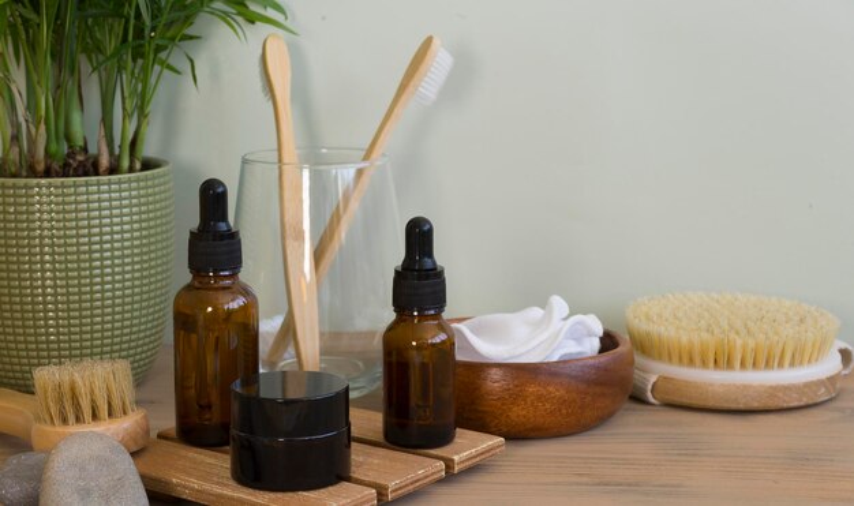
What's the biggest dimension of the dark glass bottle at 212,326 in centimetres? A rough figure will do. Don't use digits.
Answer: Twelve centimetres.
Is the clear glass cup at 349,265 more than 20 centimetres wide, edge to edge? Answer yes or no.
Answer: No.
I'm wondering whether the dark glass bottle at 212,326 is less wide than 2 centimetres. Answer yes or no.
Answer: No.
The small scrub brush at 735,352 — real length in centimetres? A rough figure will do. Don't use digits.
Answer: Eleven centimetres.
